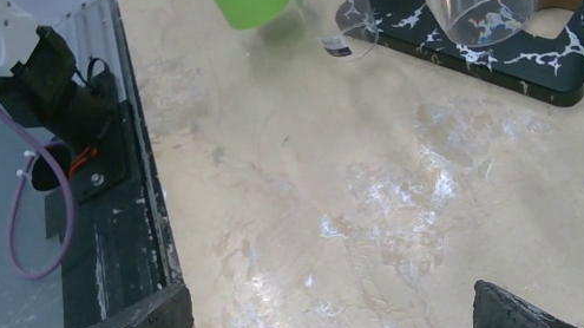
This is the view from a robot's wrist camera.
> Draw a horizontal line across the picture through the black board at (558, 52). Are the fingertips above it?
No
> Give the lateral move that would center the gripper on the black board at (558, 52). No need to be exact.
Right 18 centimetres
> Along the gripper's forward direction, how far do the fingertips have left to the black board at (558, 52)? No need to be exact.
Roughly 29 centimetres
